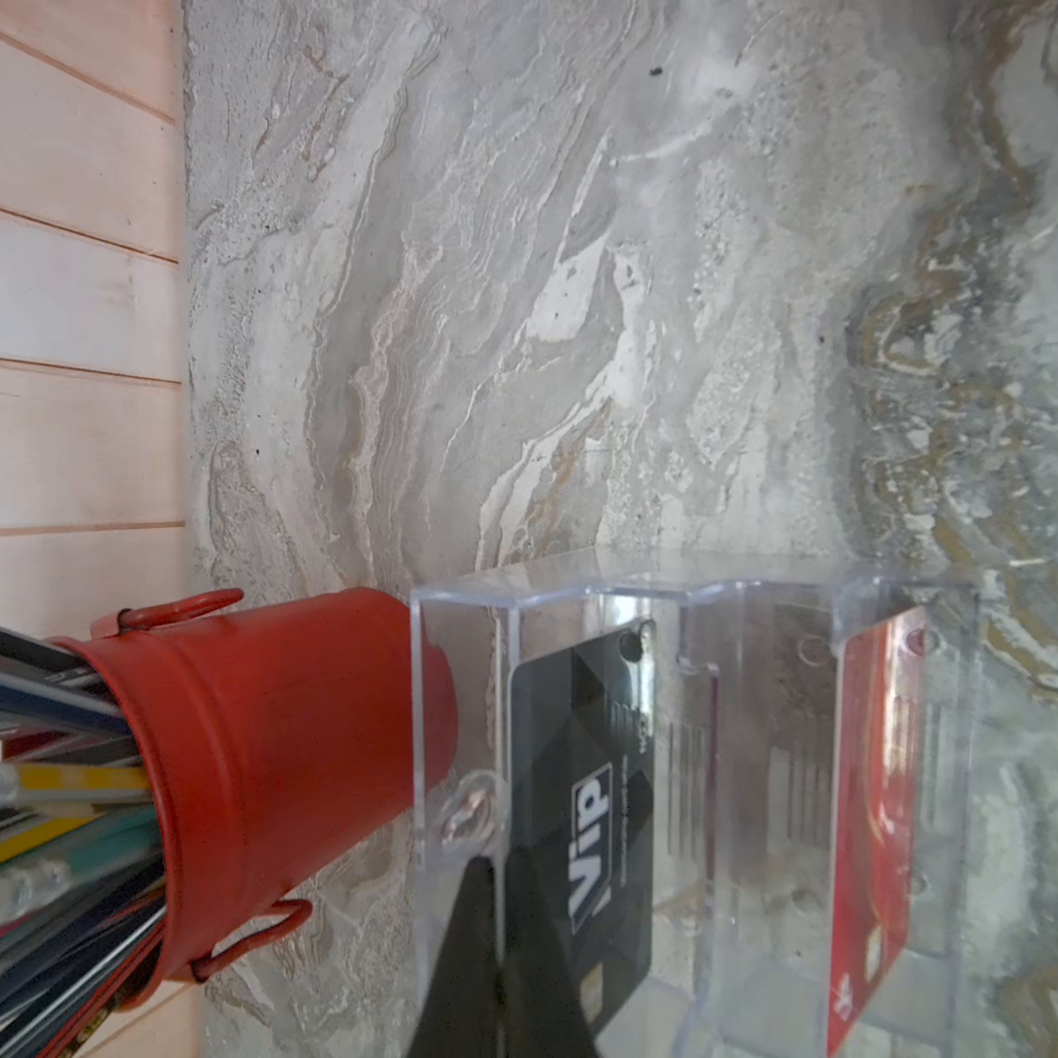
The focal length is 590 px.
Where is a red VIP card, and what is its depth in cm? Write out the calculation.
Location: (877, 787)
Opposite edges: (863, 1009), (885, 621)
Size in pixels = √((885 - 863)² + (1009 - 621)²) = 389 px
Physical size ≈ 8.5 cm
Distance = focal length · physical size / size in pixels = 590 · 8.5 / 389 = 12.9 cm
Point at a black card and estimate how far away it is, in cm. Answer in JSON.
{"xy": [583, 777], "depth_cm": 12.3}
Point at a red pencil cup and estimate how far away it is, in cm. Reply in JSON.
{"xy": [265, 699], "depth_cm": 17.3}
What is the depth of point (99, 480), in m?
0.32
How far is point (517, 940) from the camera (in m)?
0.07
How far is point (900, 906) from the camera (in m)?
0.15
